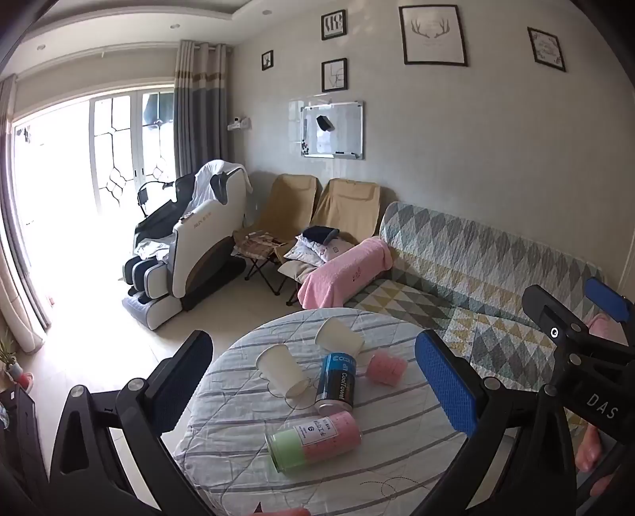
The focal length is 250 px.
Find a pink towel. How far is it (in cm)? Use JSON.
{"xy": [342, 276], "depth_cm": 114.1}
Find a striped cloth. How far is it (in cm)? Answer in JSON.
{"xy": [411, 443], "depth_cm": 29.5}
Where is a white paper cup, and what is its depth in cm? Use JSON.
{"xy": [276, 362], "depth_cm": 41.0}
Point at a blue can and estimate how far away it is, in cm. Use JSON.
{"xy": [336, 389], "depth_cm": 35.6}
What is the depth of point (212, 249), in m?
1.829
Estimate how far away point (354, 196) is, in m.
1.693
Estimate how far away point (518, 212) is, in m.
1.026
